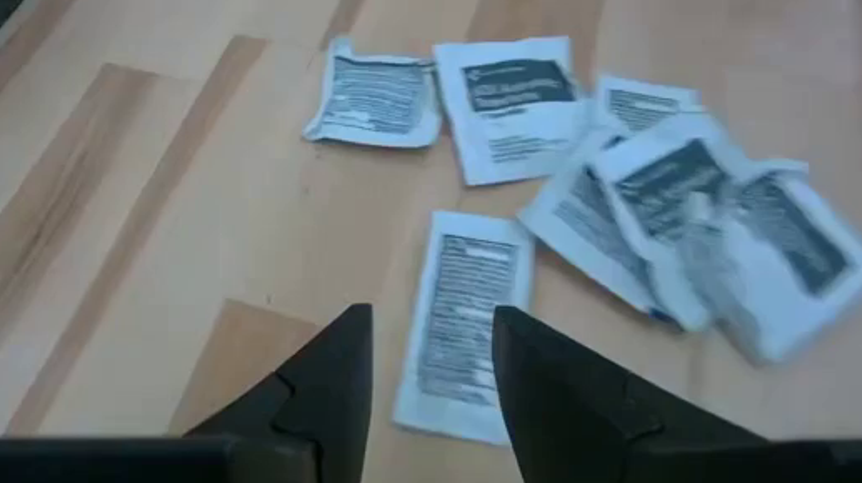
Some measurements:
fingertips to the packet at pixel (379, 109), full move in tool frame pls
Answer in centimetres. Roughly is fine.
In the end effector's own frame, reaching the packet at pixel (379, 109) takes a move of 1 centimetre to the left, 3 centimetres up and 9 centimetres forward.
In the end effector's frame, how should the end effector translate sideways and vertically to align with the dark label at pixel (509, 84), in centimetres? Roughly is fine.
It's 3 centimetres to the right and 4 centimetres up in the gripper's frame.
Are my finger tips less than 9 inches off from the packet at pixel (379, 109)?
Yes
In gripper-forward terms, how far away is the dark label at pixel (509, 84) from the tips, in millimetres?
Roughly 97 millimetres ahead of the tips.
